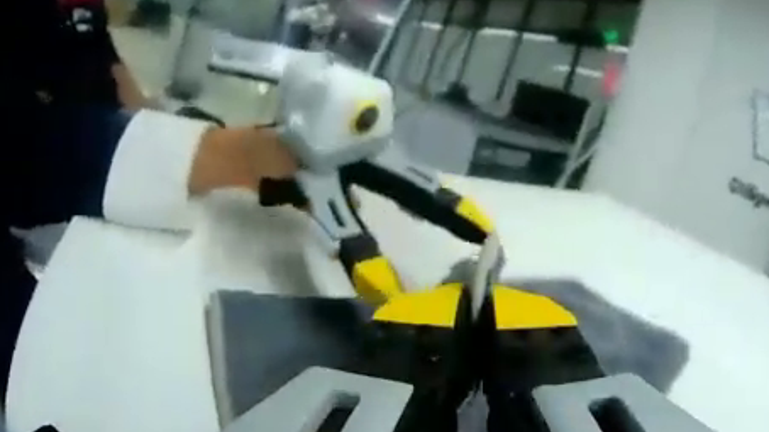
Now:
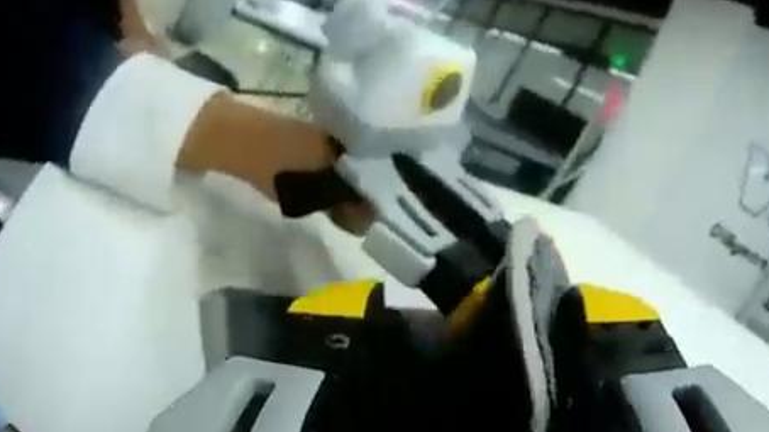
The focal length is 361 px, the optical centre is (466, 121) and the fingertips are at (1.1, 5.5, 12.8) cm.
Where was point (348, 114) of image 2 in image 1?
[304, 143]
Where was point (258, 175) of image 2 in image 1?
[251, 185]
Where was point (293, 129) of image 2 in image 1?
[272, 146]
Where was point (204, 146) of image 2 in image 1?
[205, 171]
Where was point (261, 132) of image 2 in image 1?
[247, 151]
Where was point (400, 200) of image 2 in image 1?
[330, 202]
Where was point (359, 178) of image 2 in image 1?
[308, 187]
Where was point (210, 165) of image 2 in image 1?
[213, 185]
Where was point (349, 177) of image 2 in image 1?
[301, 185]
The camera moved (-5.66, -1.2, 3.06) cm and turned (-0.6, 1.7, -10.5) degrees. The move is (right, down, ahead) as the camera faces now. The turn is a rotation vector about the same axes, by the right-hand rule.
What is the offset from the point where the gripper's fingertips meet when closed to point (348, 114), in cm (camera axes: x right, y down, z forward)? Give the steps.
In image 1: (304, 143)
Lens distortion: too large to triangulate
Depth by eye ≈ 19.1 cm
Right of the camera ≈ -6.5 cm
Down from the camera ≈ -0.4 cm
From the fingertips = (right, down, depth) − fingertips = (-6.5, -0.4, 19.1) − (1.1, 5.5, 12.8) = (-7.6, -5.9, 6.3) cm
If I closed now, would that point be between the fingertips? no
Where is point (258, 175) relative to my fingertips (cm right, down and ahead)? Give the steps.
In image 1: (251, 185)
Lens distortion: too large to triangulate
Depth by eye ≈ 21.6 cm
Right of the camera ≈ -14.3 cm
Down from the camera ≈ 3.7 cm
From the fingertips = (right, down, depth) − fingertips = (-14.3, 3.7, 21.6) − (1.1, 5.5, 12.8) = (-15.4, -1.8, 8.8) cm
If I closed now, would that point be between the fingertips? no
